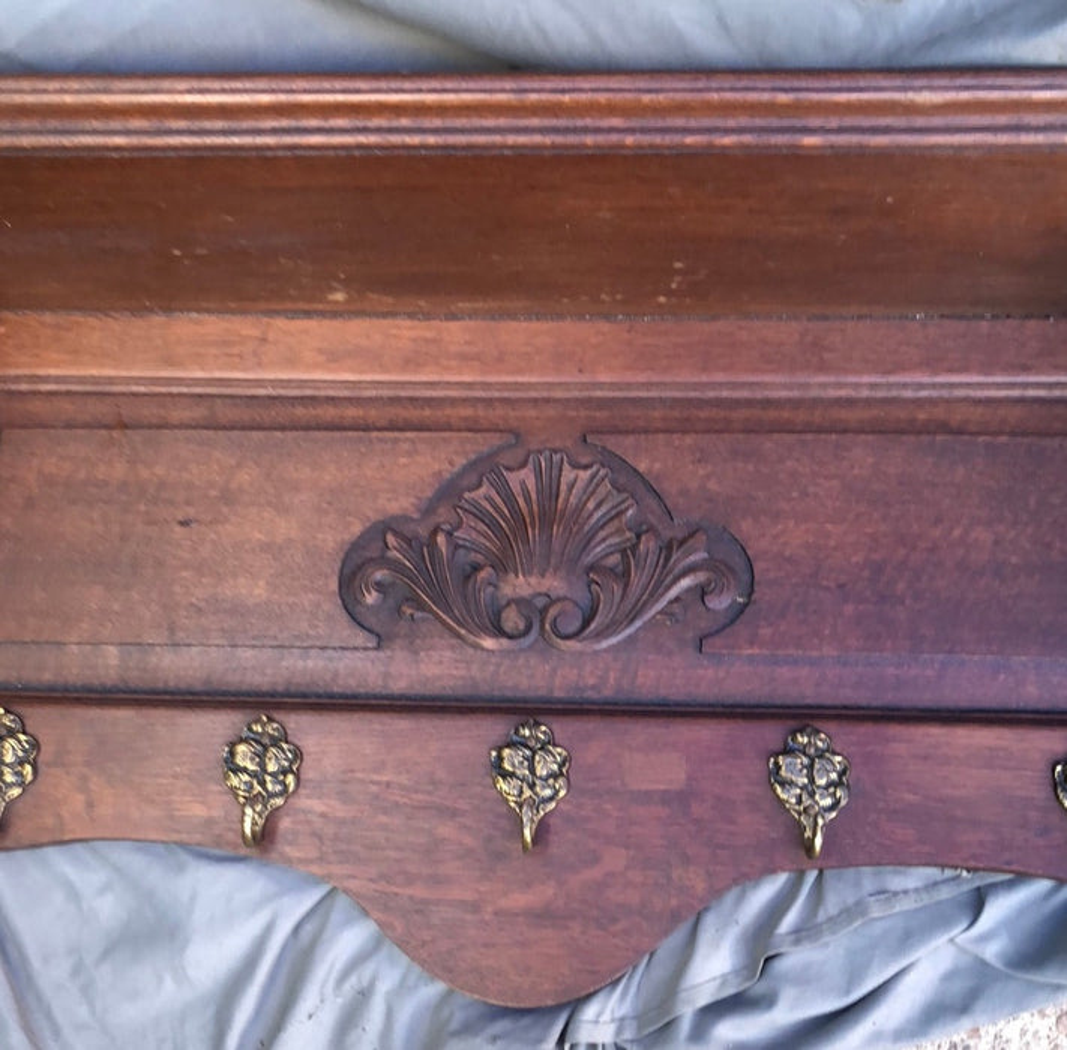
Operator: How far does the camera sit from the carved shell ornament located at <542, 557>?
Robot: 0.900 meters
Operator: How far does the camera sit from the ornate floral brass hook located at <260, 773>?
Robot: 0.886 meters
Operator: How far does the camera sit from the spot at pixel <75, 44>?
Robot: 0.724 meters
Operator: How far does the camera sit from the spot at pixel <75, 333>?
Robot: 0.913 meters
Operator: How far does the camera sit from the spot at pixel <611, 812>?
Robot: 0.881 meters
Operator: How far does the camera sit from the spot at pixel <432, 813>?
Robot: 0.887 meters
